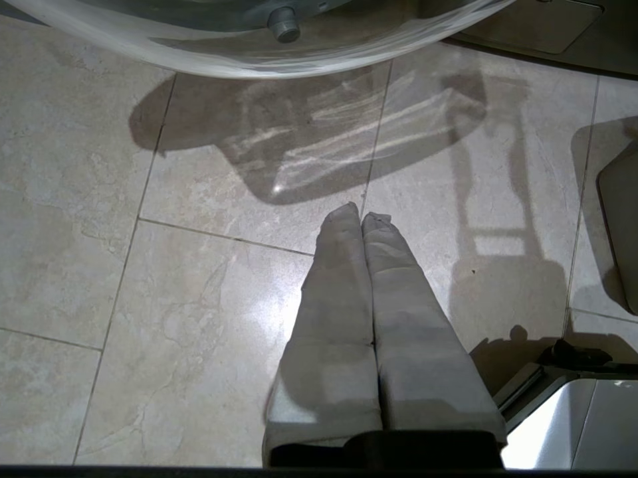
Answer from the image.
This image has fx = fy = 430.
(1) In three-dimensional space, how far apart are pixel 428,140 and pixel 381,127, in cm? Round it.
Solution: About 8 cm
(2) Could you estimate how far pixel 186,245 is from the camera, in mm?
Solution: About 653 mm
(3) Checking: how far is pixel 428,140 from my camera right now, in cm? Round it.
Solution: About 68 cm
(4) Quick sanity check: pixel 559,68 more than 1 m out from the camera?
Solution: No
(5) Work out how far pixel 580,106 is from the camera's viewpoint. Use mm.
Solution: About 688 mm
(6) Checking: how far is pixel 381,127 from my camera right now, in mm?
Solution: About 681 mm
